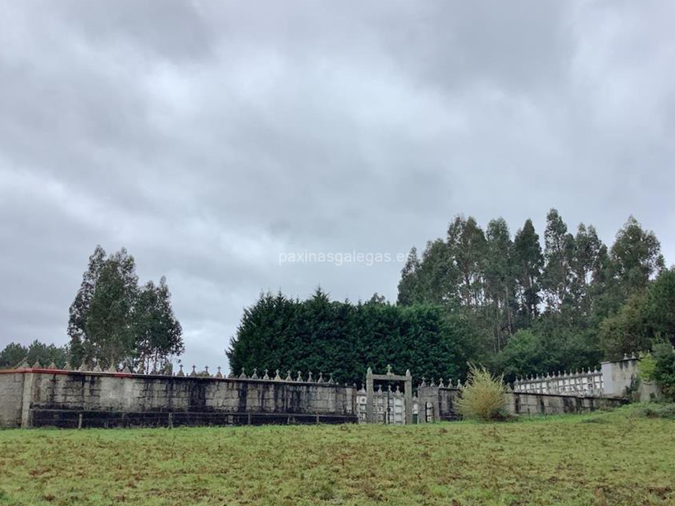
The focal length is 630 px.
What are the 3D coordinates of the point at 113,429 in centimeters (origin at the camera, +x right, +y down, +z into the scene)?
(-774, 612, 2197)

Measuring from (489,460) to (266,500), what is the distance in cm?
641

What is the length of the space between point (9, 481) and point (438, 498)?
734 centimetres

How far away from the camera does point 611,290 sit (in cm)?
6085

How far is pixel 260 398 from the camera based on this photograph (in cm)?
2686

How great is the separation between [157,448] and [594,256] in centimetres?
6380

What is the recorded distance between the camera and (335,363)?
134 ft

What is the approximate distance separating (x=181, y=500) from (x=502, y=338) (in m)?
59.5

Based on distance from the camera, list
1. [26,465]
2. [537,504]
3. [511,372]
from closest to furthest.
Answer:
[537,504]
[26,465]
[511,372]

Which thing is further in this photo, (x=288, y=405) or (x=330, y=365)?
(x=330, y=365)

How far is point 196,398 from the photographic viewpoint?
25.1 meters

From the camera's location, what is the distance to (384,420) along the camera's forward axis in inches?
1140

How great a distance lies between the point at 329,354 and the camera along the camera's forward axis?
4115cm

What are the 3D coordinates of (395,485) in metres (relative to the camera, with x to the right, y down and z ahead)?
(1.05, 4.24, 11.54)

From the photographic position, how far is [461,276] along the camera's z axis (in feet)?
218

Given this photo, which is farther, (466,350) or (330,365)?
(466,350)

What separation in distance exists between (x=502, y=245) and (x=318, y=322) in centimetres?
3413

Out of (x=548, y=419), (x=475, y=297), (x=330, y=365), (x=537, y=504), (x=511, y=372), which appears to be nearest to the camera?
(x=537, y=504)

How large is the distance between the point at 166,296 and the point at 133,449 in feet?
156

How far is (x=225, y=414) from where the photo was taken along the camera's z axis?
25641 millimetres

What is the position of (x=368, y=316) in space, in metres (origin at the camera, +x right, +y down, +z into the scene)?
(2.12, 4.35, 43.51)

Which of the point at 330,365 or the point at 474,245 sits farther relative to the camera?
the point at 474,245

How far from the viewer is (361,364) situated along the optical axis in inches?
1643
